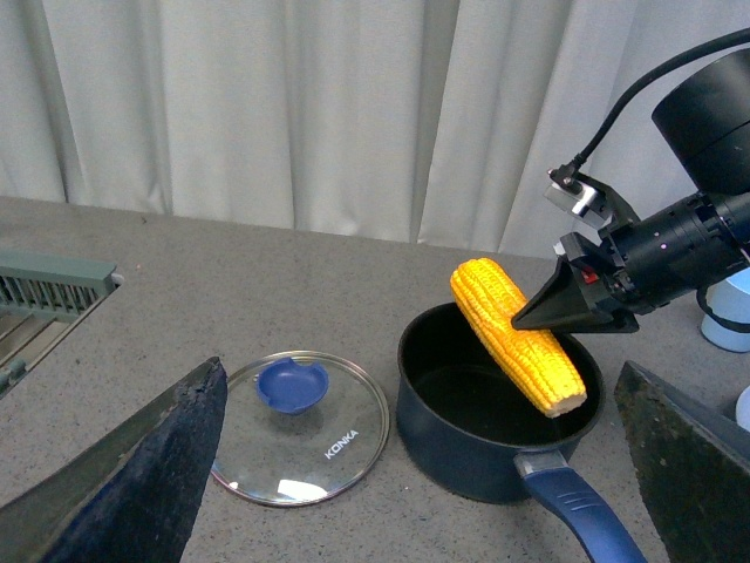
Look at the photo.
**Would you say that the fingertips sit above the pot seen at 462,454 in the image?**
yes

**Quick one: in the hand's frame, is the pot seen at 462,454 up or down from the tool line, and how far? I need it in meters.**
0.211 meters down

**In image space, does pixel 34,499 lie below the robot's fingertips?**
yes

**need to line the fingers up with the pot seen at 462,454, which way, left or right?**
right

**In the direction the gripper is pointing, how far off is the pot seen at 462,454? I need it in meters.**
roughly 0.159 meters

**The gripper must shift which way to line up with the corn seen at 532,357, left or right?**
right

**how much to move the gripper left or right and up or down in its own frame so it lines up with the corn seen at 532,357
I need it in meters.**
0.105 meters to the right and 0.145 meters down

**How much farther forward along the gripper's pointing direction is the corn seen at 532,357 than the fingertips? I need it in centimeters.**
roughly 19.0 centimeters

